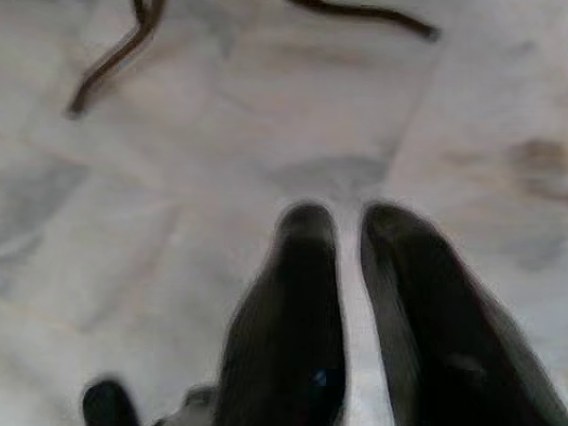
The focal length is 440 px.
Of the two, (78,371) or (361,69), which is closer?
(78,371)

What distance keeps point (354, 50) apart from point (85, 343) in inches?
25.76

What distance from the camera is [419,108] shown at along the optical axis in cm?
71.7

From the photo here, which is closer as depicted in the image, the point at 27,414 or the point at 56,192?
the point at 27,414

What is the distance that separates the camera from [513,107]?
705 mm

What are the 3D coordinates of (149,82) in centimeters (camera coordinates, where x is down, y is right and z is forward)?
(-23.7, -24.3, 78.3)

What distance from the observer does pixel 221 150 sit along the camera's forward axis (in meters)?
0.745

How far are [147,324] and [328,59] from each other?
53.4 cm

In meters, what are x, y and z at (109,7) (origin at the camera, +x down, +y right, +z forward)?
(-0.390, -0.329, 0.810)

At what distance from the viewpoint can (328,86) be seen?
0.753 m

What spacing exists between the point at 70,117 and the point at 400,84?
0.590 m

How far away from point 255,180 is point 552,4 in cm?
60.5

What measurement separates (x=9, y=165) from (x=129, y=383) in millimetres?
447

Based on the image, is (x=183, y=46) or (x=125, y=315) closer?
(x=125, y=315)

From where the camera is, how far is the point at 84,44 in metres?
0.803

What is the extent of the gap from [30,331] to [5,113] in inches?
15.86

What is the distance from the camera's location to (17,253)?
729 millimetres

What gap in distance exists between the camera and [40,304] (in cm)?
69.7

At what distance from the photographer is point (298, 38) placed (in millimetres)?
776

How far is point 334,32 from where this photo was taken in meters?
0.772

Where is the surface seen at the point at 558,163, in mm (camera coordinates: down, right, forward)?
(-77, 428, 665)
